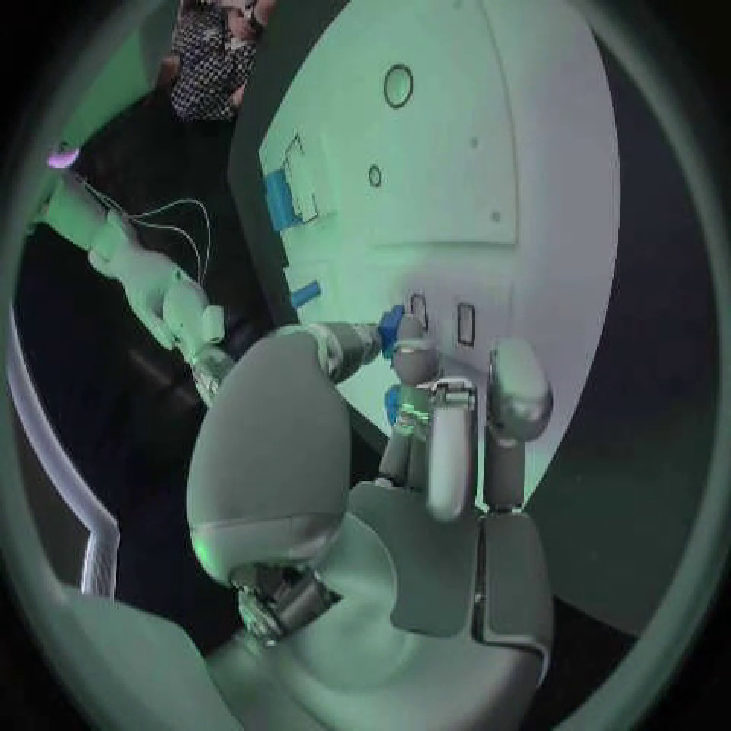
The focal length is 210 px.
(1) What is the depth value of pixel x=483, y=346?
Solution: It's about 4.7 in away.
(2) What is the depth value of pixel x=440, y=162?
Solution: It's about 3.3 in away.
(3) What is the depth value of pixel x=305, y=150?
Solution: It's about 5.4 in away.
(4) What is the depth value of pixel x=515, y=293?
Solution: It's about 3.6 in away.
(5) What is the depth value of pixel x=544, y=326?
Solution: It's about 3.4 in away.
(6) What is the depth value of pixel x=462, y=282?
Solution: It's about 4.4 in away.
